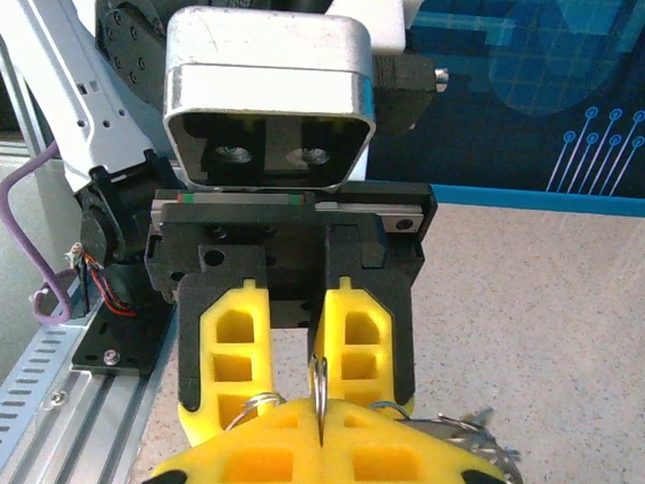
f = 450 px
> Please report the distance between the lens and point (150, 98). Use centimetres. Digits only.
22.5
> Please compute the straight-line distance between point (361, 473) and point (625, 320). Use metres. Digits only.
0.540
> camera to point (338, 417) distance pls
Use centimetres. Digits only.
8.0
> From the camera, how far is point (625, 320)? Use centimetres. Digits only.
49.2
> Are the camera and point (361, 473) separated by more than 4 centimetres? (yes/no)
yes
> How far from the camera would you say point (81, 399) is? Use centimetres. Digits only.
35.8
